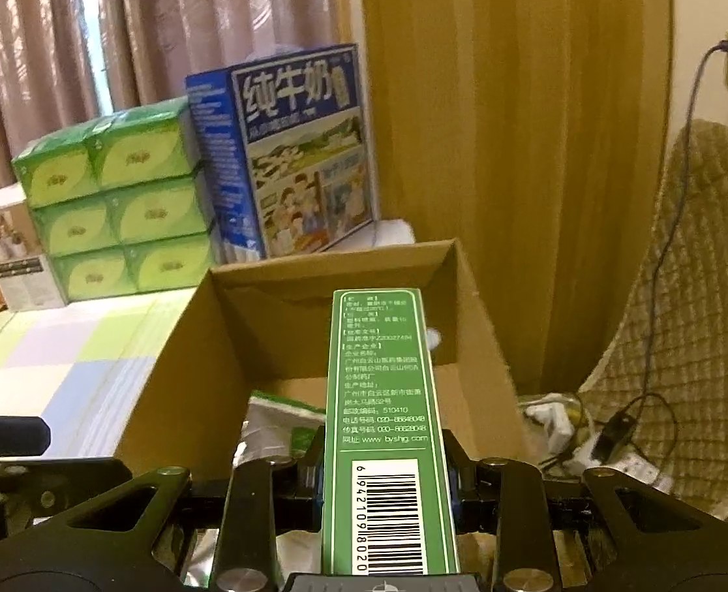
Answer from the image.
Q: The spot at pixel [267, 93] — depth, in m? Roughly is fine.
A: Around 0.52 m.
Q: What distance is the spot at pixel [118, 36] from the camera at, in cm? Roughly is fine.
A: It's about 120 cm away.
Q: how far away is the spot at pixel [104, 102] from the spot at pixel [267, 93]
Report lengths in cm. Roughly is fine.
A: Around 114 cm, point to point.
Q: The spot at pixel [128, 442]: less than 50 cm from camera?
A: yes
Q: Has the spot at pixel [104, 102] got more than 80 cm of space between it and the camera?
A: yes
